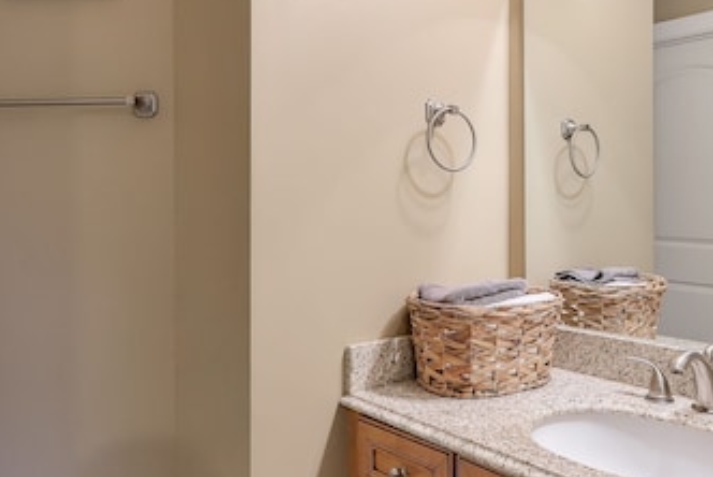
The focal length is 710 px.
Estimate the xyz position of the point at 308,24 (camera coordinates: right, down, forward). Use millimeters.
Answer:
(-98, -458, 1525)

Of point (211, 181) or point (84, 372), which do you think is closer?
point (211, 181)

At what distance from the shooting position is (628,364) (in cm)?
154

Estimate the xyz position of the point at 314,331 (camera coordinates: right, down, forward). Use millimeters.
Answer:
(-83, 199, 1565)

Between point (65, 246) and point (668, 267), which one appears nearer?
point (668, 267)

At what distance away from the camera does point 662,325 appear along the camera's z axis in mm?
1527

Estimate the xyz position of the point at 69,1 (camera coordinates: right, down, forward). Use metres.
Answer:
(-0.76, -0.64, 1.99)

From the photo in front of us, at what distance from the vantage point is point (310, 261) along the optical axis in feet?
5.10

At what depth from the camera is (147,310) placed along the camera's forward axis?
79.0 inches

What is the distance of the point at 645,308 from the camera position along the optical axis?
1.57m

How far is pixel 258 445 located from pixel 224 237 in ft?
1.47

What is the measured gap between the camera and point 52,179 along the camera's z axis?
2023 mm

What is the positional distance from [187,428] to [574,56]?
4.46 ft

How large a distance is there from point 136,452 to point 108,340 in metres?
0.31

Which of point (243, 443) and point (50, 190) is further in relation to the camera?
point (50, 190)

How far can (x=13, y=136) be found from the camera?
2.04 m

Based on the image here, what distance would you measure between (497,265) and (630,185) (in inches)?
16.2

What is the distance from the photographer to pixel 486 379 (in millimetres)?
1490

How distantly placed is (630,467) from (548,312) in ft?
1.21

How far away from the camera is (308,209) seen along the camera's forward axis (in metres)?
1.54

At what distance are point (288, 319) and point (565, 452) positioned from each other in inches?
24.4
